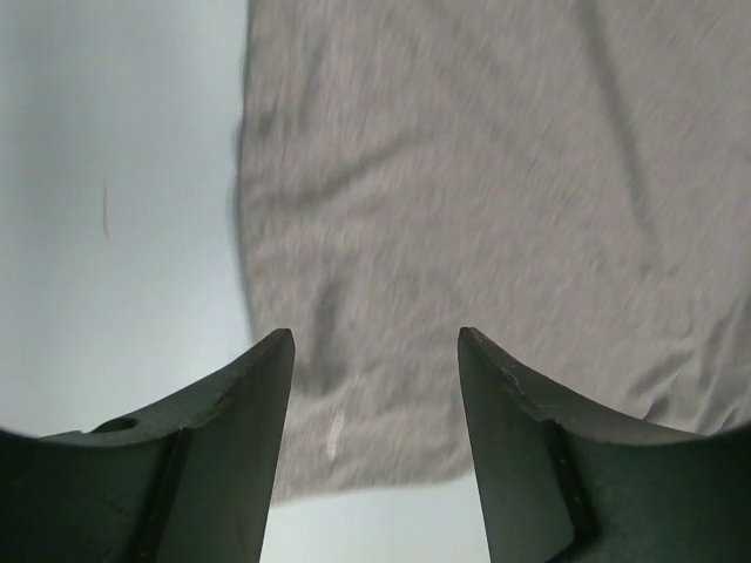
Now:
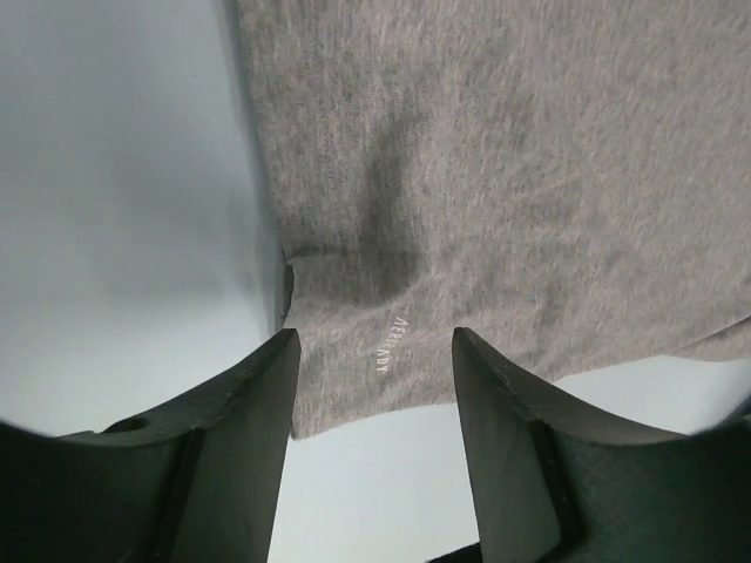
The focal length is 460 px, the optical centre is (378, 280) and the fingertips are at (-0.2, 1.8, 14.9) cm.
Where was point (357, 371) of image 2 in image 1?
[311, 456]
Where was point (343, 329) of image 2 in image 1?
[300, 421]
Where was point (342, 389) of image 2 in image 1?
[299, 470]
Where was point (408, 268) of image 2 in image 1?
[342, 376]
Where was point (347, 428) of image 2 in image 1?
[304, 508]
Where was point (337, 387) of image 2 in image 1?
[295, 468]
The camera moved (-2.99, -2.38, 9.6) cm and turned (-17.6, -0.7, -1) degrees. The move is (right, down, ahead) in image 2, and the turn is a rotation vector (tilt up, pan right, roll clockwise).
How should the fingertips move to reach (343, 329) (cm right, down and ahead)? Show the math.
Same point in image 1: (300, 421)
Lens distortion: small
With the camera's turn undone = (300, 421) rotated by (17.6, 0.7, 1) degrees = (308, 274)
Shift in y = 274 - 329 = -55 px
Pixels from centre = 274 - 280 = -6 px
Depth = (focal length * move down - pixels from centre * move ahead) / shift = (460 * (-2.38) - (-6) * 9.6) / (-55) = (-1094.8 - (-57.6)) / (-55) = -1037.2 / (-55) = 18.9 cm
Right of the camera = (x - centre x) * depth / focal length = (343 - 378) * 18.9 / 460 = -1.4 cm
Down from the camera = (y - centre y) * depth / focal length = (329 - 280) * 18.9 / 460 = 2.0 cm
Offset = (right, down, depth) - fingertips = (-1.4, 2.0, 18.9) - (-0.2, 1.8, 14.9) = (-1.2, 0.2, 4.0) cm
Between the fingers? no
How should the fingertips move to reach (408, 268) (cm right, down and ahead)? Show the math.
Same point in image 1: (342, 376)
Lens distortion: small
With the camera's turn undone = (342, 376) rotated by (17.6, 0.7, 1) degrees = (348, 233)
Shift in x = 348 - 408 = -60 px
Pixels from centre = 348 - 378 = -30 px
Depth = (focal length * move right - pixels from centre * move ahead) / shift = (460 * (-2.99) - (-30) * 9.6) / (-60) = (-1375.4 - (-288)) / (-60) = -1087.4 / (-60) = 18.1 cm
Right of the camera = (x - centre x) * depth / focal length = (408 - 378) * 18.1 / 460 = 1.2 cm
Down from the camera = (y - centre y) * depth / focal length = (268 - 280) * 18.1 / 460 = -0.5 cm
Offset = (right, down, depth) - fingertips = (1.2, -0.5, 18.1) - (-0.2, 1.8, 14.9) = (1.4, -2.3, 3.2) cm
Between the fingers? no
